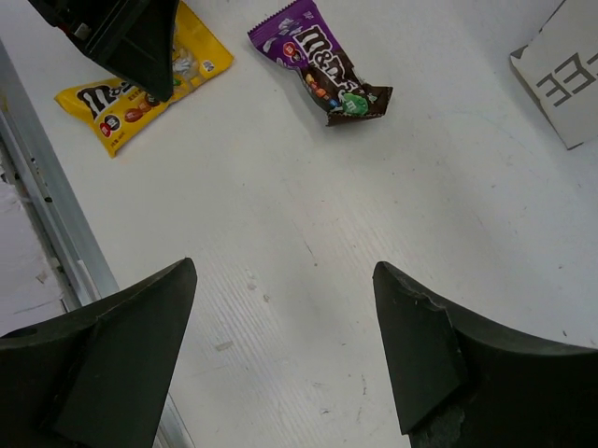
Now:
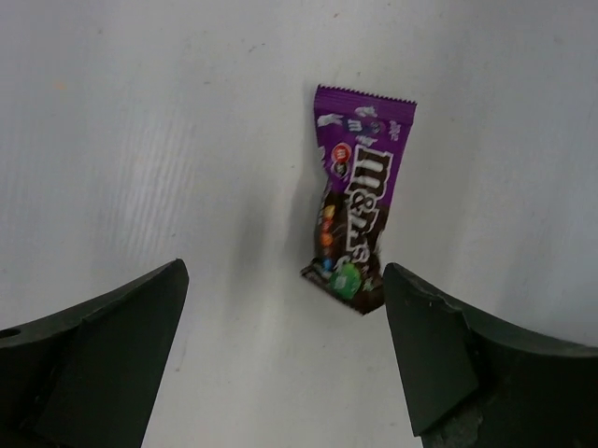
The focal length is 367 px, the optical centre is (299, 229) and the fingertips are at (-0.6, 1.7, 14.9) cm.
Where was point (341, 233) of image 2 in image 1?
[326, 82]
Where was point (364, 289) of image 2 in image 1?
[372, 101]
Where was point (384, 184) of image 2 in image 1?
[326, 40]
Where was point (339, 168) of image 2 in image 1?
[295, 57]
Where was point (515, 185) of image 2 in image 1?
out of view
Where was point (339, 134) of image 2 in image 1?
[280, 42]
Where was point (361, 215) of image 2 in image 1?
[329, 66]
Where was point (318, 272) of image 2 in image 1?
[333, 112]
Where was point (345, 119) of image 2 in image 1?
[277, 35]
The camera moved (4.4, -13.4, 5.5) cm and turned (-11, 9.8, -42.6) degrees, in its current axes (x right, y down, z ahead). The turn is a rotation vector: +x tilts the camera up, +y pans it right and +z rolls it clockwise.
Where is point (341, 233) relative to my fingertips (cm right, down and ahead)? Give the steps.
Match in image 1: (326, 82)
Lens distortion: small
Corrected for the turn = (326, 82) rotated by (11, -9.8, 42.6) degrees = (393, 44)
Parallax in y = 44 − 233 = -189 px
Pixels from centre = 44 − 229 = -185 px
Depth = (focal length × move down − pixels from centre × move ahead) / parallax = (367 × (-13.4) − (-185) × 5.5) / (-189) = (-4917.8 − (-1017.5)) / (-189) = -3900.3 / (-189) = 20.6 cm
Right of the camera = (x − centre x) × depth / focal length = (341 − 299) × 20.6 / 367 = 2.4 cm
Down from the camera = (y − centre y) × depth / focal length = (233 − 229) × 20.6 / 367 = 0.2 cm
Offset = (right, down, depth) − fingertips = (2.4, 0.2, 20.6) − (-0.6, 1.7, 14.9) = (3.0, -1.5, 5.7) cm
Between the fingers? no
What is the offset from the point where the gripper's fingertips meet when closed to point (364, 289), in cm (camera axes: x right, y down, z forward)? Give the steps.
Match in image 1: (372, 101)
Lens distortion: small
Corrected for the turn = (372, 101) rotated by (11, -9.8, 42.6) degrees = (411, 95)
Parallax in y = 95 − 289 = -194 px
Pixels from centre = 95 − 229 = -134 px
Depth = (focal length × move down − pixels from centre × move ahead) / parallax = (367 × (-13.4) − (-134) × 5.5) / (-194) = (-4917.8 − (-737)) / (-194) = -4180.8 / (-194) = 21.6 cm
Right of the camera = (x − centre x) × depth / focal length = (364 − 299) × 21.6 / 367 = 3.8 cm
Down from the camera = (y − centre y) × depth / focal length = (289 − 229) × 21.6 / 367 = 3.5 cm
Offset = (right, down, depth) − fingertips = (3.8, 3.5, 21.6) − (-0.6, 1.7, 14.9) = (4.4, 1.8, 6.7) cm
Between the fingers? no
